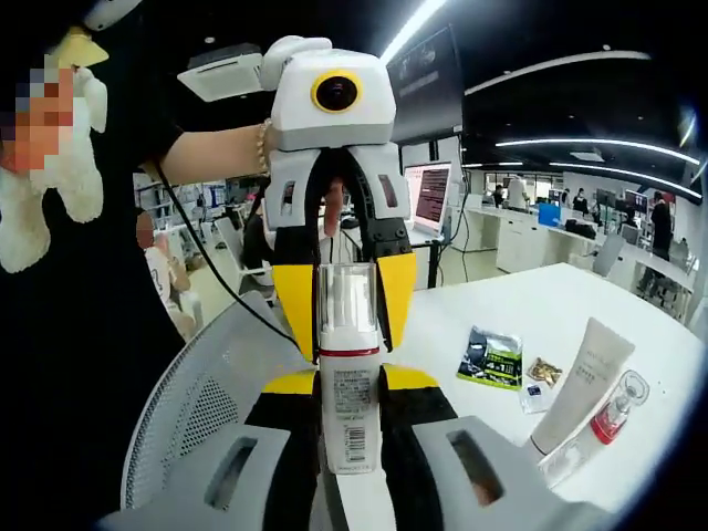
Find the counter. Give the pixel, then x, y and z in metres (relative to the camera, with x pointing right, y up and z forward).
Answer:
(520, 321), at (0.403, -0.133, 0.439)

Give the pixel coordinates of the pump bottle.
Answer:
[351,376]

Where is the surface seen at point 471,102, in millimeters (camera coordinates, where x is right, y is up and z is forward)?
(2083, 2825, 2905)

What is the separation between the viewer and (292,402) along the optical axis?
0.076 m

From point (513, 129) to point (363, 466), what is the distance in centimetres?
567.6

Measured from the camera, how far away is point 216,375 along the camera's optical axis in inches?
7.37

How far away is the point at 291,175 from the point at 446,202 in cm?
61.2

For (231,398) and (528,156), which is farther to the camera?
(528,156)

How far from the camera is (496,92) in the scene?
7.645 feet

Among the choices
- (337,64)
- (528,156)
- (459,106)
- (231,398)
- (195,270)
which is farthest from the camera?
(528,156)

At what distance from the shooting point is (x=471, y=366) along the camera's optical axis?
13.17 inches

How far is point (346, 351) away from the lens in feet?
0.331

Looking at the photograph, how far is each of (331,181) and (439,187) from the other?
61.2 centimetres

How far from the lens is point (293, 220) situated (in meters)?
0.122

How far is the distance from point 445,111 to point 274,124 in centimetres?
55.8

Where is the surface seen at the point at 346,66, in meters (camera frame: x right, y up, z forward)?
(-0.002, 0.104, 0.089)

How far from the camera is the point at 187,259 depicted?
334.1cm

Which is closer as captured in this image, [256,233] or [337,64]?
[337,64]

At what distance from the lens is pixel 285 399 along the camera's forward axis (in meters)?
0.077
